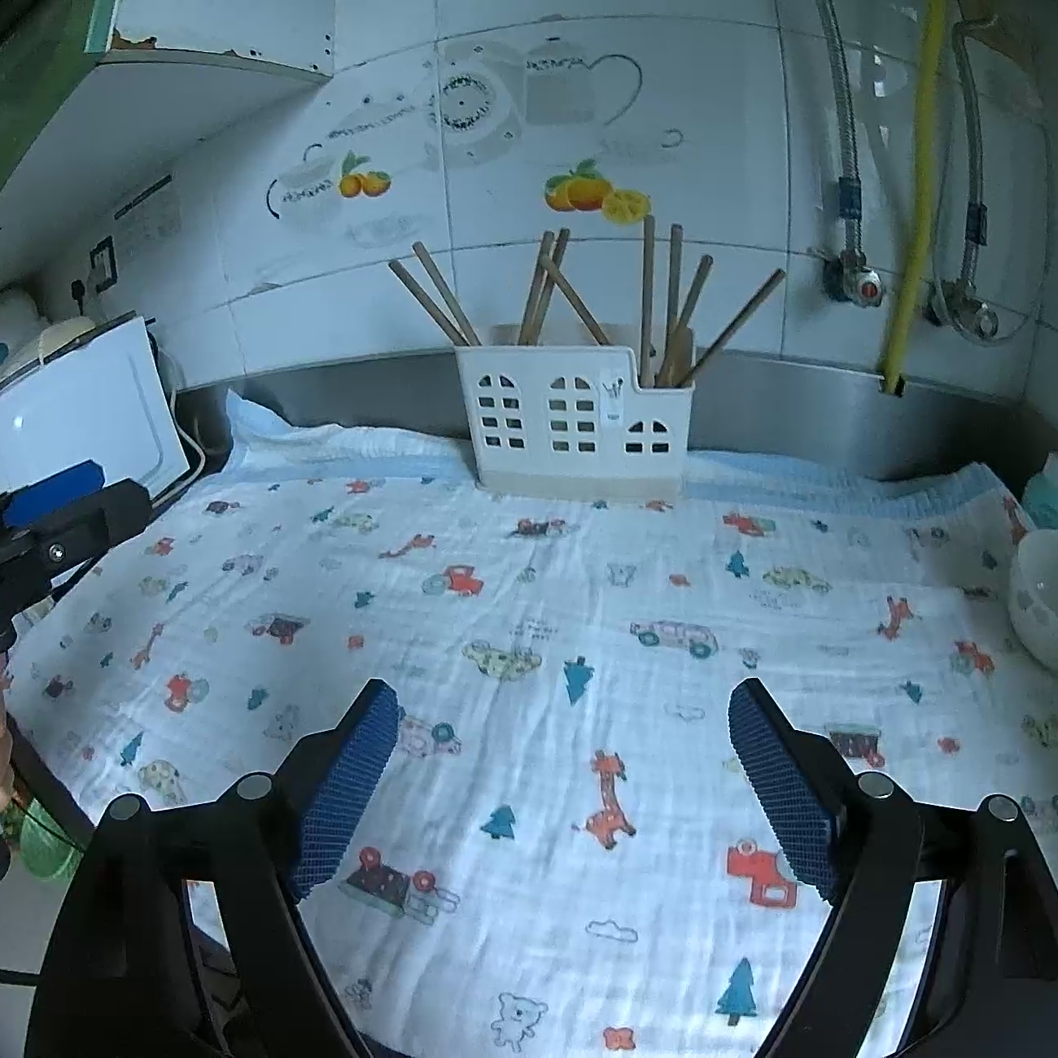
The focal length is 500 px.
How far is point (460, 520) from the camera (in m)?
0.43
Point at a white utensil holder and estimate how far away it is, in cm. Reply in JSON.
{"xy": [563, 420], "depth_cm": 40.2}
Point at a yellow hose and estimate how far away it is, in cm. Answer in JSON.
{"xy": [894, 343], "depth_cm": 38.8}
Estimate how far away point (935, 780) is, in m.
0.20
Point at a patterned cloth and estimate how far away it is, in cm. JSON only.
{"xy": [563, 872], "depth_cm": 19.5}
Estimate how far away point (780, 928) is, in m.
0.16
